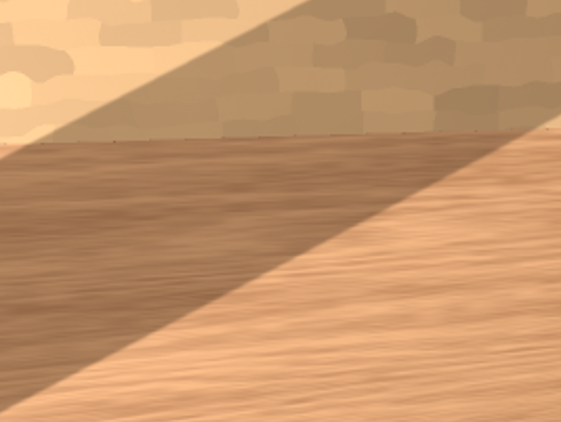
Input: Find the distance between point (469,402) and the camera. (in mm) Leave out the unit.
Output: 375
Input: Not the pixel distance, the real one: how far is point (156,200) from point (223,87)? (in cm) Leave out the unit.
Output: 4.8
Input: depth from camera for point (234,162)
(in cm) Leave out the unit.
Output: 33.0
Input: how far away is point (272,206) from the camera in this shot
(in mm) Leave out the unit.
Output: 337
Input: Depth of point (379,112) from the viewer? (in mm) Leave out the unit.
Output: 341
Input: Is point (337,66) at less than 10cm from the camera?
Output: no
